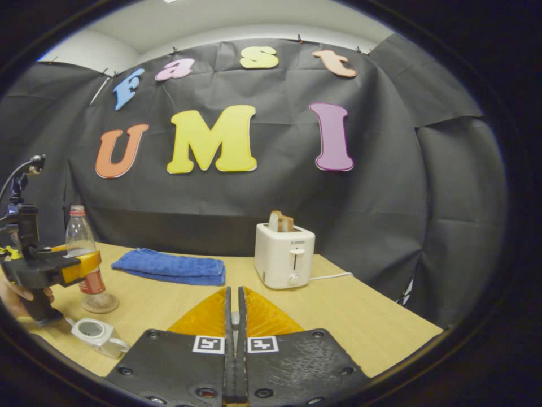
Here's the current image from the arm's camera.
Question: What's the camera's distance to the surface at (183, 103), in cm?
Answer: 64.2 cm

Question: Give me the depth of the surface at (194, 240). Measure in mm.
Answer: 617 mm

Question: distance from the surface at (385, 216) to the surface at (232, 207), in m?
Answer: 0.577 m

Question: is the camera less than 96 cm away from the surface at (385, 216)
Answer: yes

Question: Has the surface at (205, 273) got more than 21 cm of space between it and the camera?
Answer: yes

